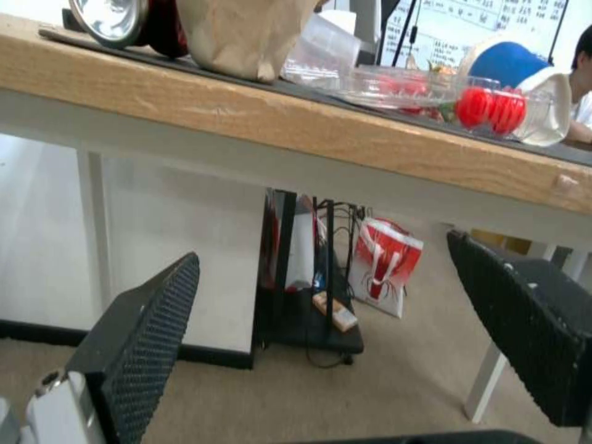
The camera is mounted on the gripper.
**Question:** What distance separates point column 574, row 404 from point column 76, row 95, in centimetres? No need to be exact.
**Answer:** Roughly 23 cm

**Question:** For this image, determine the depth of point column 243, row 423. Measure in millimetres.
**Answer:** Roughly 871 mm

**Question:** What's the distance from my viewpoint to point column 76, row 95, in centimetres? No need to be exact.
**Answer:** Roughly 16 cm

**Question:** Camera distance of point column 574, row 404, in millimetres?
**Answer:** Roughly 68 mm

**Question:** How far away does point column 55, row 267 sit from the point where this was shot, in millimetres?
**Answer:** Roughly 885 mm

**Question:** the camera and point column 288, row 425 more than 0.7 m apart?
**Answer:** Yes

